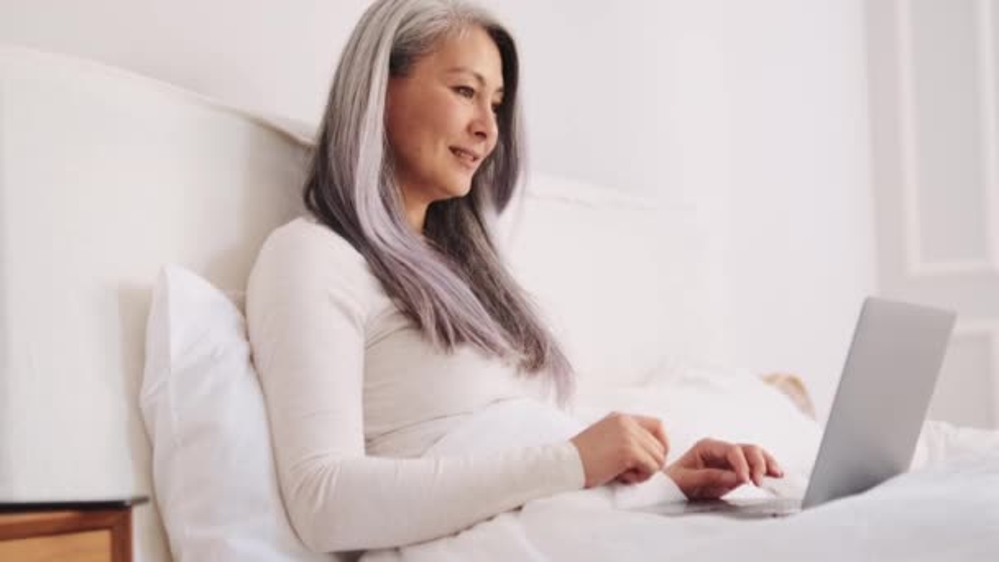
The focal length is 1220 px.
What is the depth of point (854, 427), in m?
1.209
